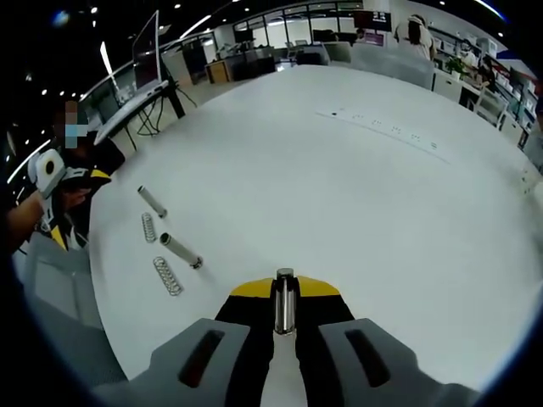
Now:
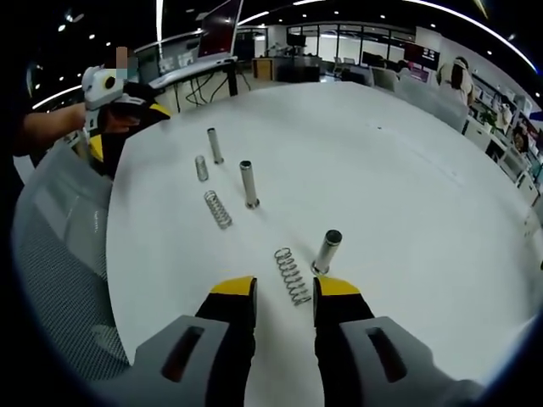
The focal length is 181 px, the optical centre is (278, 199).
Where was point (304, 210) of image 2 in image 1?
[247, 261]
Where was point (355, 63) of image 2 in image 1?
[308, 43]
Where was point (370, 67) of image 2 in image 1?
[322, 43]
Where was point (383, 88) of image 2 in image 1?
[340, 62]
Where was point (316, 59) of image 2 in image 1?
[268, 49]
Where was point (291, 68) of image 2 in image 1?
[245, 64]
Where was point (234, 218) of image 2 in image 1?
[183, 282]
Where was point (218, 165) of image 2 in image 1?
[163, 219]
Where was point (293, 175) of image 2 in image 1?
[234, 215]
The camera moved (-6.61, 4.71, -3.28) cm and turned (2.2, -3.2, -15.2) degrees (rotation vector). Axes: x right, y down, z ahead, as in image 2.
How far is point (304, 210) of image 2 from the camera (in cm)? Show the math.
In image 1: (247, 261)
Lens distortion: small
With the camera's turn undone = (247, 261) rotated by (-2.2, 3.2, 15.2) degrees = (241, 259)
Parallax in x = 241 − 304 = -63 px
Pixels from centre = 241 − 278 = -37 px
Depth = (focal length × move right − pixels from centre × move ahead) / parallax = (181 × (-6.61) − (-37) × (-3.28)) / (-63) = (-1196.41 − 121.36) / (-63) = -1317.77 / (-63) = 20.9 cm
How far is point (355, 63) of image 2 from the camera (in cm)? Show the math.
In image 1: (308, 43)
Lens distortion: too large to triangulate
Depth ≈ 394.5 cm
